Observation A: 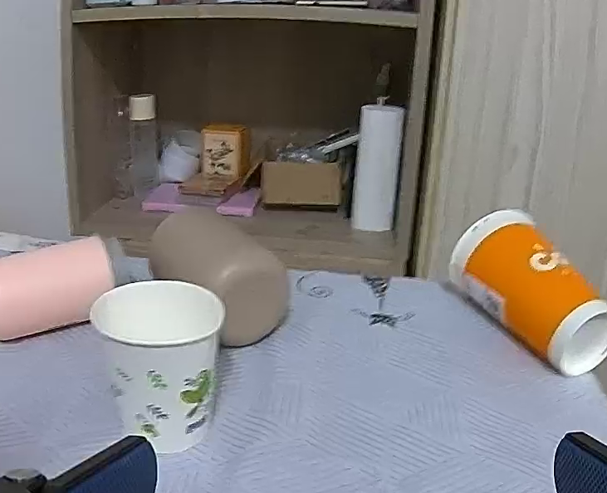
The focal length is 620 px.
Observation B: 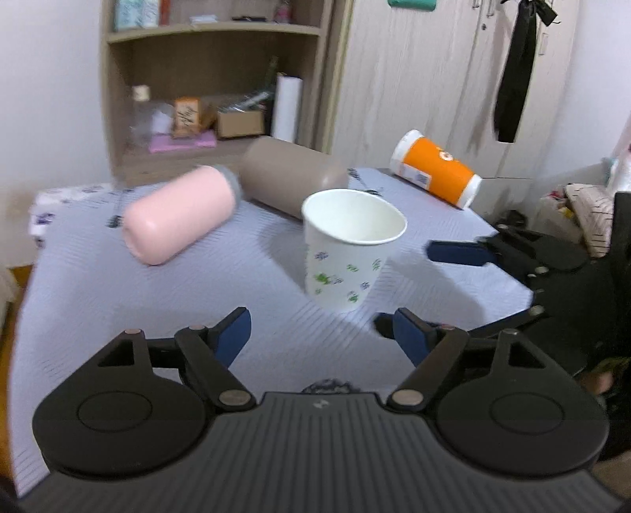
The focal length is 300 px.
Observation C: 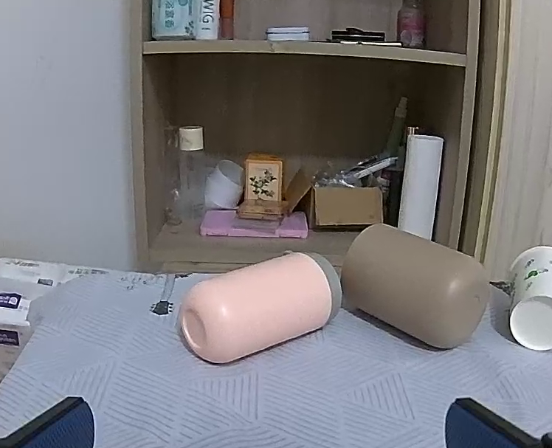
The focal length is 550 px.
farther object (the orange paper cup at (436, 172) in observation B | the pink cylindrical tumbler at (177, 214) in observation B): The orange paper cup
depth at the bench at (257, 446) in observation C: 29.7 centimetres
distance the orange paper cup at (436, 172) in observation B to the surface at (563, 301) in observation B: 32.0 centimetres
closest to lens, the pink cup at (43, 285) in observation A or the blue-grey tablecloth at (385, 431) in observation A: The blue-grey tablecloth
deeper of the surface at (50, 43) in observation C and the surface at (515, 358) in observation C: The surface at (50, 43) in observation C
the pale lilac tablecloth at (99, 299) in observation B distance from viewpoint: 19.4 centimetres
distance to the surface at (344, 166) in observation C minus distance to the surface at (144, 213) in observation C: 24.6 centimetres
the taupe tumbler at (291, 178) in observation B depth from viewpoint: 29.1 centimetres
